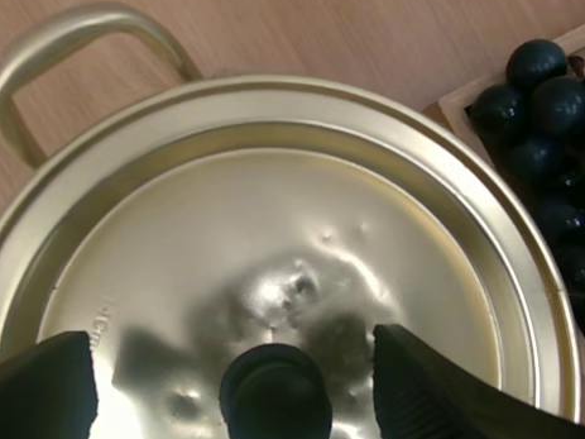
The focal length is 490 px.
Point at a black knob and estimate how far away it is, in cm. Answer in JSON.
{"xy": [276, 406], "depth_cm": 10.7}
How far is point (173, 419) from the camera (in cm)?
13.2
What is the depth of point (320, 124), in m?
0.14
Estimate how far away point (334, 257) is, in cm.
13.9
